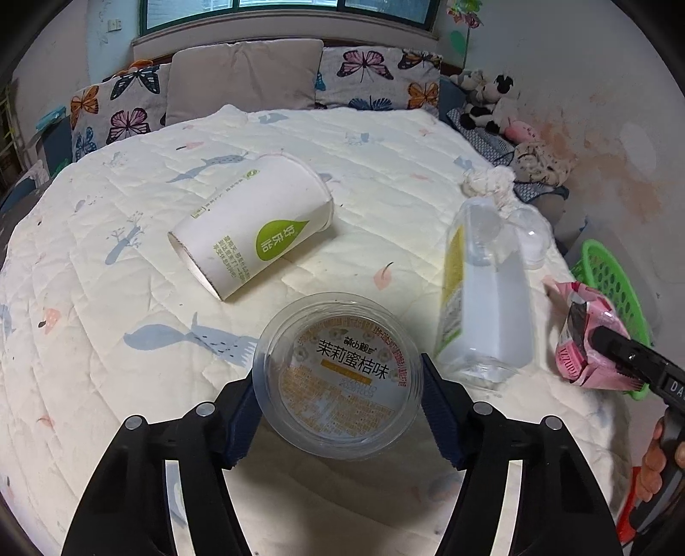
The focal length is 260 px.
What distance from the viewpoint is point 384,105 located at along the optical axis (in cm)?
84.1

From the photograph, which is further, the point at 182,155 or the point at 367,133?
the point at 367,133

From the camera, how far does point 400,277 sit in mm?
186

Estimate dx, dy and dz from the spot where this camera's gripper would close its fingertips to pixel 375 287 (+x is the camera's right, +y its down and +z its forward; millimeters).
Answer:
(23, -37, 48)

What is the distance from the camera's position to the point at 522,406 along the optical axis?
140 millimetres

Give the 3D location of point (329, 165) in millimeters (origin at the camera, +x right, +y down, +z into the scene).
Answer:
(-12, -134, 259)

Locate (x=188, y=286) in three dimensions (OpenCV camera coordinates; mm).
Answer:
(-105, -3, 159)

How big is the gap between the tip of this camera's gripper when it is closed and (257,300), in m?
0.067

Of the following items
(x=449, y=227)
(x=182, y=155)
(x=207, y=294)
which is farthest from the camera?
(x=182, y=155)

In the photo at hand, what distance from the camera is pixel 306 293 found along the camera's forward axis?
0.168m

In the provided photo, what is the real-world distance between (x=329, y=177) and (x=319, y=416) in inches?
8.76

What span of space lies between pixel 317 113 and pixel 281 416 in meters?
0.427

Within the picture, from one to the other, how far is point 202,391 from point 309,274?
0.334ft

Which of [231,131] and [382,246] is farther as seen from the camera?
[231,131]

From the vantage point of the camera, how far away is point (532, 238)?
0.726ft

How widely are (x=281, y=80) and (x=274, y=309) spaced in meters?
0.959

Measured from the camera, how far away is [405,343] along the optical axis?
110mm

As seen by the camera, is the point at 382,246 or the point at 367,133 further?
the point at 367,133

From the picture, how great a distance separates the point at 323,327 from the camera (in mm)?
115

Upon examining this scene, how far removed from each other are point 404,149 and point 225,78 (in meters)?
0.827

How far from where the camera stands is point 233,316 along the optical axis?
0.152m

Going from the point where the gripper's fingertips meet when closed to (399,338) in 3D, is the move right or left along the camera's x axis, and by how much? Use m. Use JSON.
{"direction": "right", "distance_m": 0.025}

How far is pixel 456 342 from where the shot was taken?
12.6 cm

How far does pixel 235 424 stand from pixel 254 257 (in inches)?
3.43

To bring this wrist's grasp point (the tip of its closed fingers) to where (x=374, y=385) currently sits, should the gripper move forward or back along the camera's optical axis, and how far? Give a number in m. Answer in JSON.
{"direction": "back", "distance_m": 0.029}

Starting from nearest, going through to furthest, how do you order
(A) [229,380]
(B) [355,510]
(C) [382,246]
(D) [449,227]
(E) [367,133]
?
(B) [355,510] → (A) [229,380] → (C) [382,246] → (D) [449,227] → (E) [367,133]

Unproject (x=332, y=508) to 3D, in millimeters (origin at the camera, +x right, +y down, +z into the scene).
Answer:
(-5, 110, 100)
